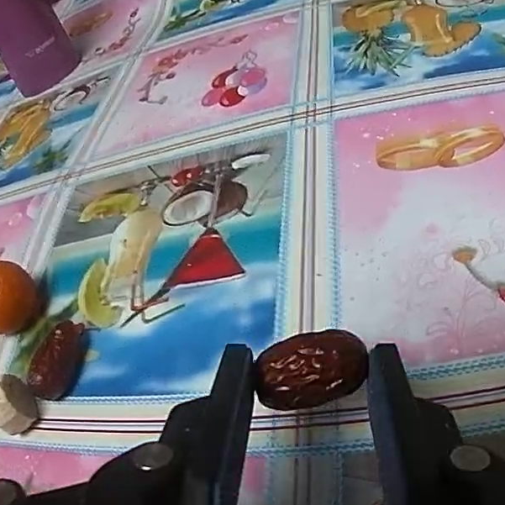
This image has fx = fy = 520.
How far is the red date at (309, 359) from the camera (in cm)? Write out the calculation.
Physical size ≈ 1.8 cm
Opposite edges: (306, 333), (316, 407)
Size in the image = √((316 − 306)² + (407 − 333)²) = 75 px
Distance = focal length × physical size / size in the image = 520 × 1.8 / 75 = 12.5 cm
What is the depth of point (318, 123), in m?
0.24
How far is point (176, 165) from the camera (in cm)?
25.1
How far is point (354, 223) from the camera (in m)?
0.19
